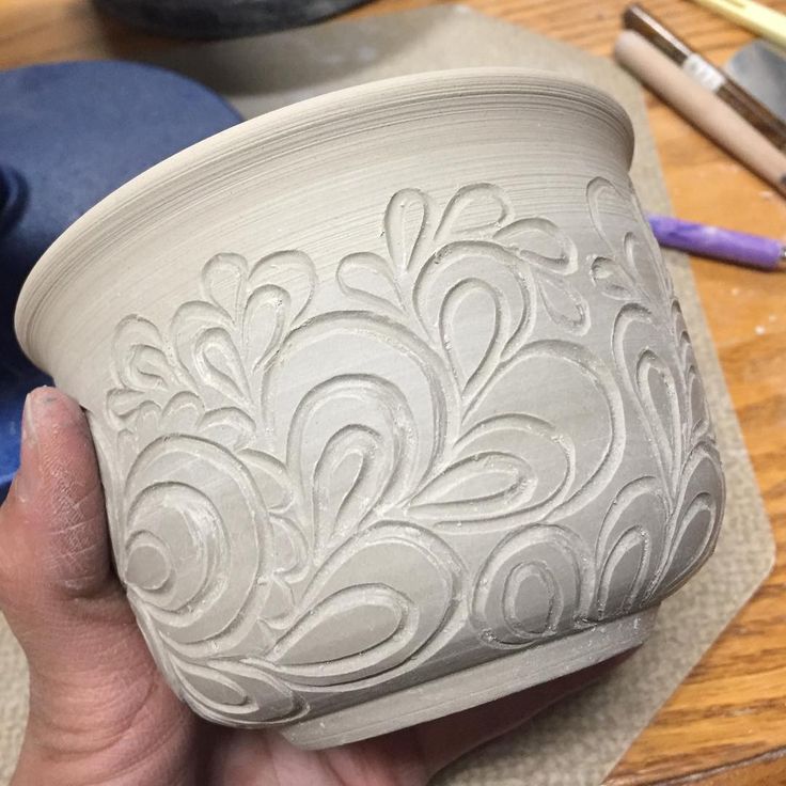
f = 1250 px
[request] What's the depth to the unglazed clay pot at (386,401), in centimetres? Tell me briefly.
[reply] The estimated depth of the unglazed clay pot at (386,401) from the camera is 22.0 cm.
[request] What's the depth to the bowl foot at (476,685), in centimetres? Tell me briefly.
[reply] The estimated depth of the bowl foot at (476,685) from the camera is 23.8 cm.
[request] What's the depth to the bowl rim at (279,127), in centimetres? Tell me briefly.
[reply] The estimated depth of the bowl rim at (279,127) from the camera is 21.9 cm.
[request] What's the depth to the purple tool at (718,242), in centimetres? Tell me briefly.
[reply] The estimated depth of the purple tool at (718,242) from the camera is 39.2 cm.
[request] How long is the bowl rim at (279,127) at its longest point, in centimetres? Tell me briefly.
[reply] The estimate for the length of the bowl rim at (279,127) is 11.1 cm.
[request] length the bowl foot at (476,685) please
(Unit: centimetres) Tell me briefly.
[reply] Measured end to end, the bowl foot at (476,685) is approximately 7.3 cm.
